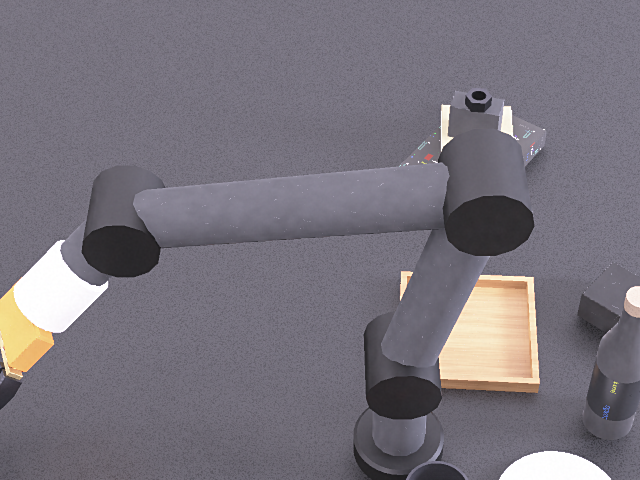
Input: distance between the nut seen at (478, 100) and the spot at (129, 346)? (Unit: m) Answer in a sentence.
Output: The real-world distance between the nut seen at (478, 100) and the spot at (129, 346) is approximately 0.58 m.
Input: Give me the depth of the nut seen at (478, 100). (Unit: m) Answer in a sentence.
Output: The distance from the camera to the nut seen at (478, 100) is 1.67 m.
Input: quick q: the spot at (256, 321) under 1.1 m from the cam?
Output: nope
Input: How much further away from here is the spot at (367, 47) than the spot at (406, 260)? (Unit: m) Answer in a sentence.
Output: Measured from the camera, the spot at (367, 47) sits behind the spot at (406, 260) by 0.32 m.
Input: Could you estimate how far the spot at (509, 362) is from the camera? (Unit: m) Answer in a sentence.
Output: Seen from the camera, the spot at (509, 362) lies at a depth of 1.52 m.
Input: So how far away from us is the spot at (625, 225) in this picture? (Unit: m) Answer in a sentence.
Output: The picture puts the spot at (625, 225) at a depth of 1.68 m.
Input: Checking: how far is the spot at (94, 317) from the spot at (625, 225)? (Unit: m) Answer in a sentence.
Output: The distance separating the spot at (94, 317) and the spot at (625, 225) is roughly 0.74 m.
